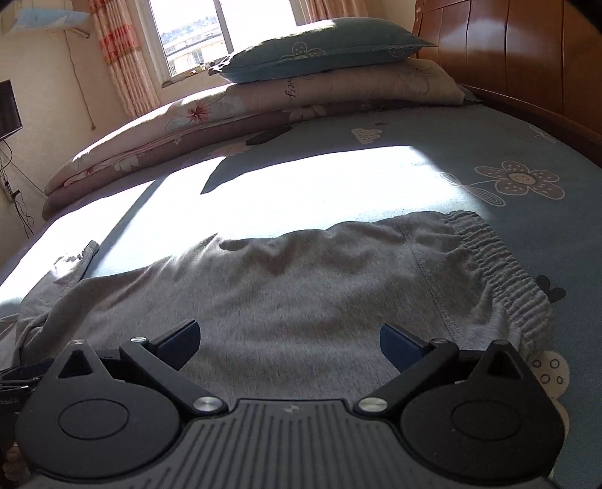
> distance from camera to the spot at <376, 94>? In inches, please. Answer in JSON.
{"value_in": 30.3}
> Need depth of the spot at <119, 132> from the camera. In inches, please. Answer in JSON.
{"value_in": 36.3}
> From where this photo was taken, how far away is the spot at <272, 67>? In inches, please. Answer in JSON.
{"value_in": 29.2}
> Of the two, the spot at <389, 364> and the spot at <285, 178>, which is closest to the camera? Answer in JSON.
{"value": "spot at <389, 364>"}
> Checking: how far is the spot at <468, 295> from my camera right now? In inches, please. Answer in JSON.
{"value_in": 7.2}
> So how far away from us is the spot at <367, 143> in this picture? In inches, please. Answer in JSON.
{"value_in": 21.4}
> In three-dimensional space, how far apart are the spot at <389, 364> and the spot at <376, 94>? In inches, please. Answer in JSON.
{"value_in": 34.6}
